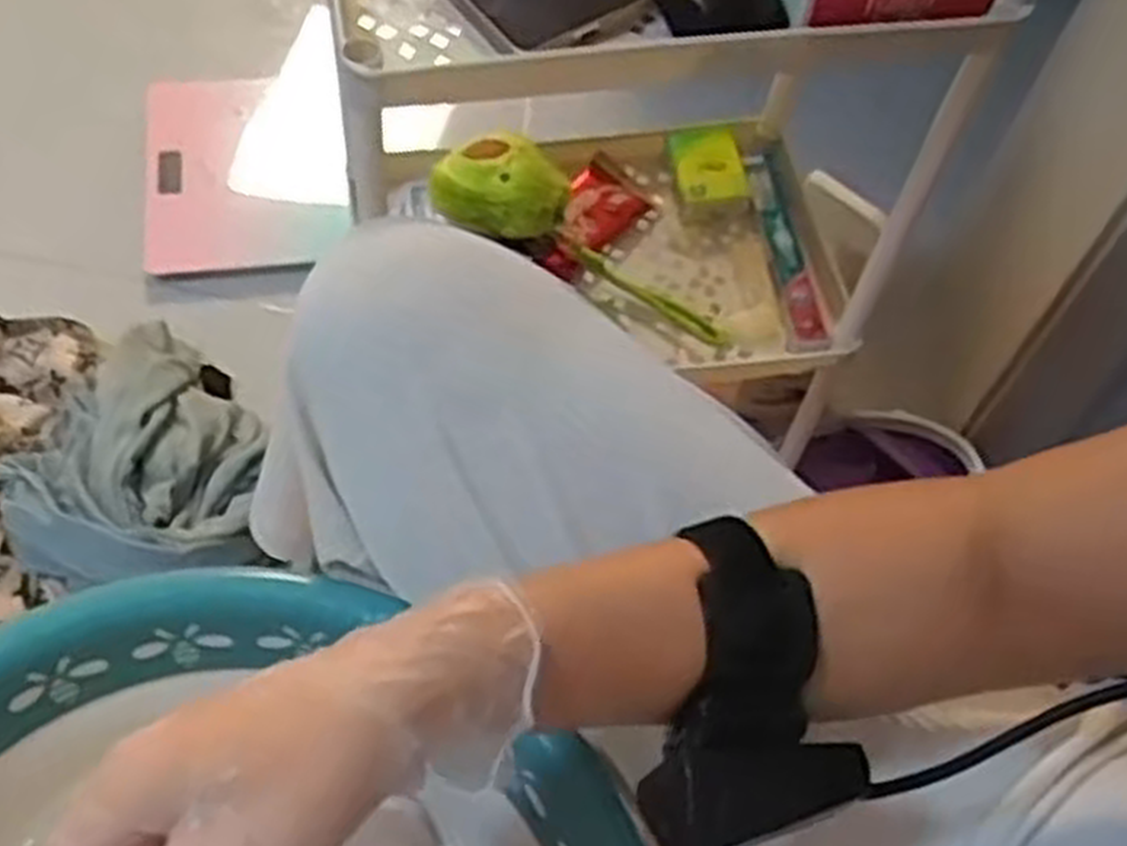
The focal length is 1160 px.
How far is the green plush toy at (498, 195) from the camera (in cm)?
75.8
